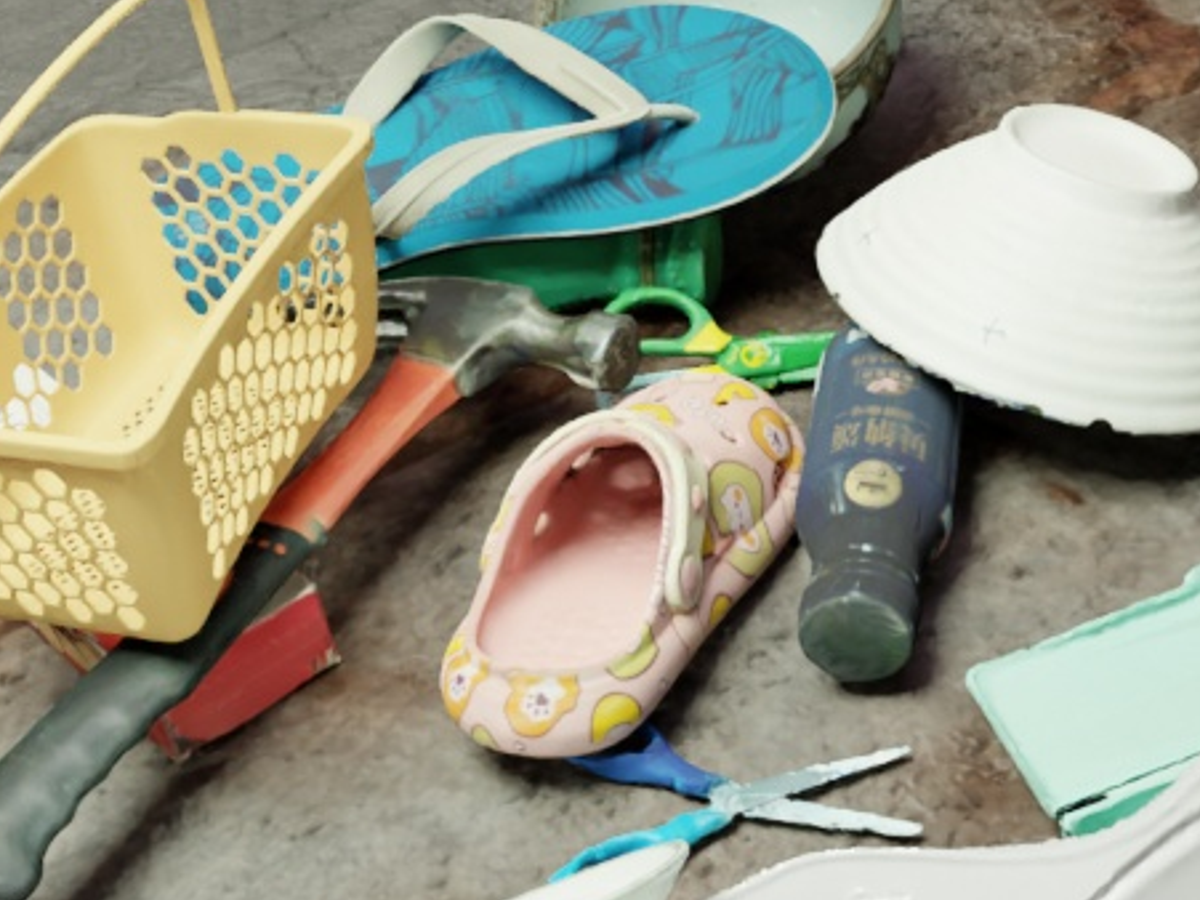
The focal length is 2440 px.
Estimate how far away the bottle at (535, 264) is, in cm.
101.2
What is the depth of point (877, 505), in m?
0.84
